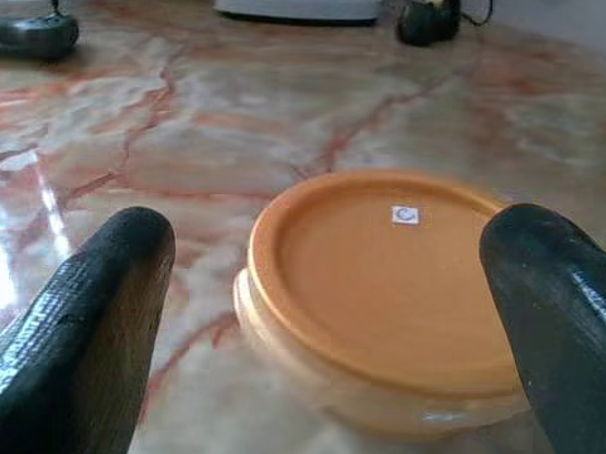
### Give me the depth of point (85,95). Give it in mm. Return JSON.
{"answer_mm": 409}

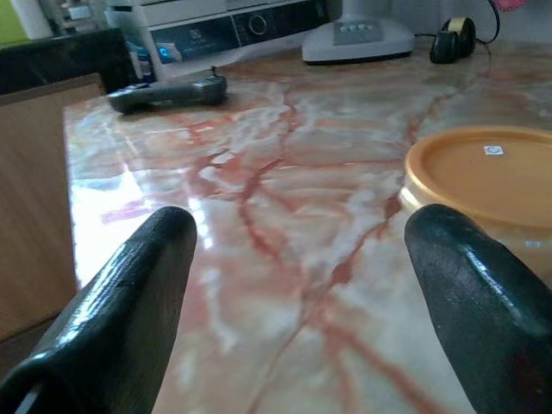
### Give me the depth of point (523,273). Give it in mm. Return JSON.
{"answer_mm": 64}

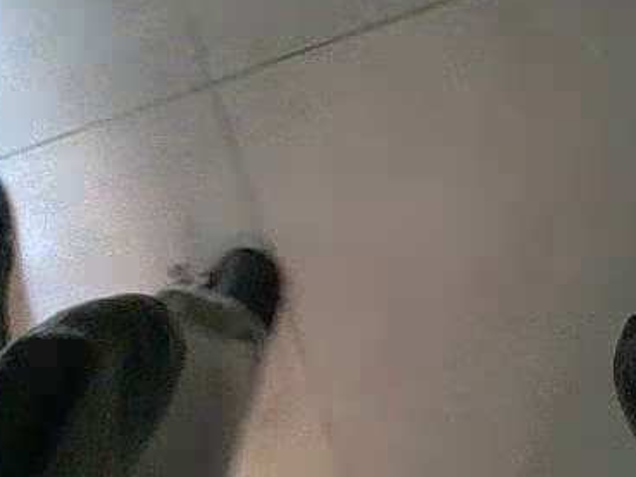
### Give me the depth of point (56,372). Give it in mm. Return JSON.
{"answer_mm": 72}

